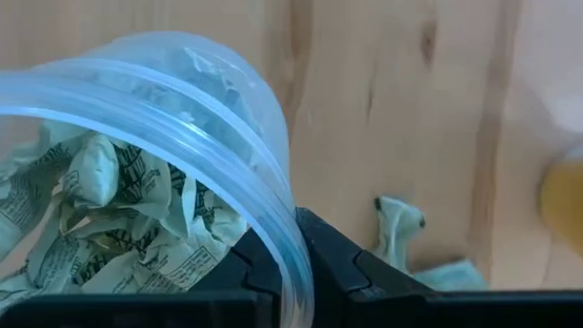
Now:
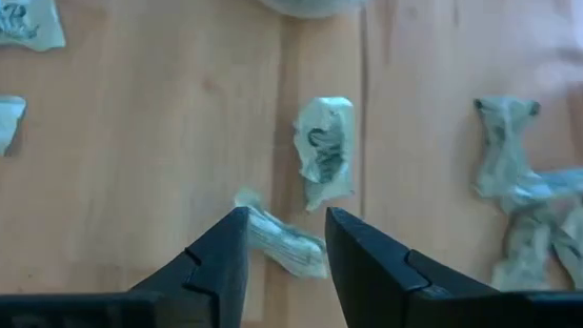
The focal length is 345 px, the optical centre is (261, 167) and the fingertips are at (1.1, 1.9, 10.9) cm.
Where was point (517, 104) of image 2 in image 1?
[408, 213]
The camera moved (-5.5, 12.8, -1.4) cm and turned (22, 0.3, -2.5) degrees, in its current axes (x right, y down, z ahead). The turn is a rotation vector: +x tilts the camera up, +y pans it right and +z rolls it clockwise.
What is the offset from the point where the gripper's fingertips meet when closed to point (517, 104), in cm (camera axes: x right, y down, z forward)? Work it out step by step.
In image 1: (408, 213)
Lens distortion: small
With the camera's turn undone = (408, 213) rotated by (-22, -0.3, 2.5) degrees = (421, 370)
Shift in y = 370 - 104 = 266 px
Pixels from centre = 370 - 167 = 203 px
Depth = (focal length * move down - pixels from centre * move ahead) / shift = (345 * 12.8 - 203 * (-1.4)) / 266 = (4416 - (-284.2)) / 266 = 4700.2 / 266 = 17.7 cm
Right of the camera ≈ 13.3 cm
Down from the camera ≈ -3.3 cm
From the fingertips = (right, down, depth) - fingertips = (13.3, -3.3, 17.7) - (1.1, 1.9, 10.9) = (12.2, -5.2, 6.8) cm
Would closing now pinch that exact spot? no
